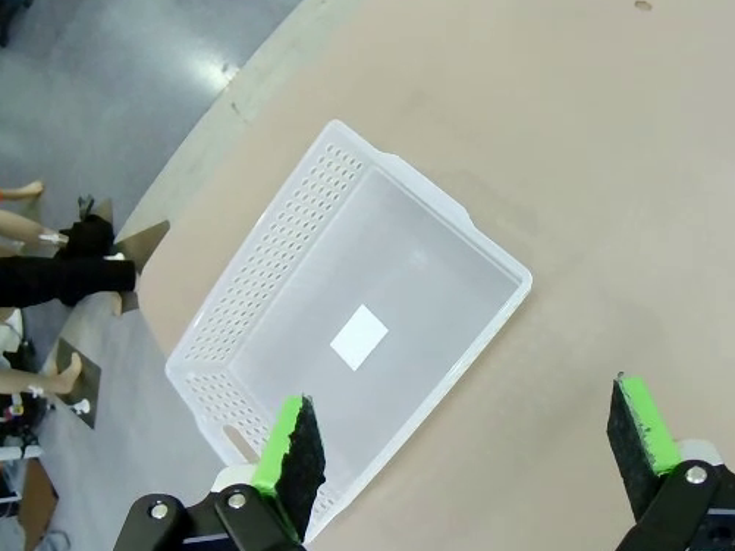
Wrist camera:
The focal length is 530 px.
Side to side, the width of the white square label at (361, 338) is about 3.6 cm.
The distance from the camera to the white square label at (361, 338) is 46.7 cm.
